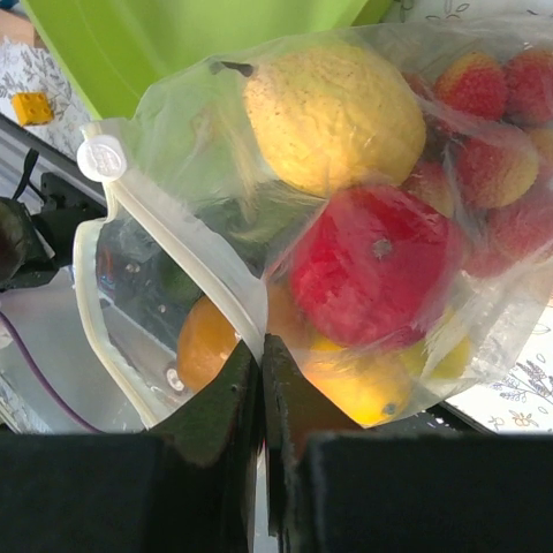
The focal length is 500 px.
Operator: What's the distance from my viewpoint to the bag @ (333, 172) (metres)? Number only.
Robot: 0.191
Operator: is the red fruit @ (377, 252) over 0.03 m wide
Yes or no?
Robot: Yes
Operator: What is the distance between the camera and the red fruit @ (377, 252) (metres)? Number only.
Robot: 0.182
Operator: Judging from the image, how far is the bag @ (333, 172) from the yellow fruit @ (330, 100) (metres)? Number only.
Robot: 0.028
